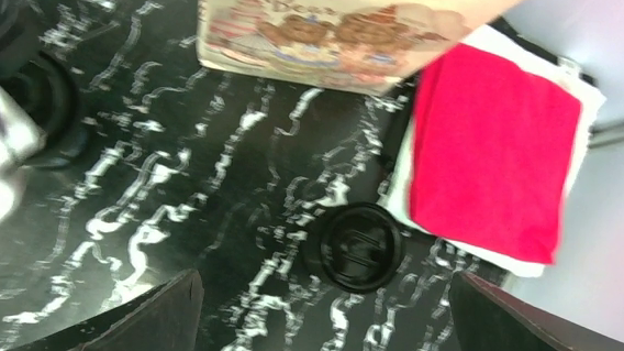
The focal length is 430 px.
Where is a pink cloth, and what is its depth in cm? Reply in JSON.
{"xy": [494, 124], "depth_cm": 50.6}
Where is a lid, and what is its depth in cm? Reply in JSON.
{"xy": [360, 241], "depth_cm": 43.4}
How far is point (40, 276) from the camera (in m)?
0.389
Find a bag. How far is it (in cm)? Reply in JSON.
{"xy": [353, 23], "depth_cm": 34.6}
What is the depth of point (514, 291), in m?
0.581
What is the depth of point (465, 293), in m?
0.133
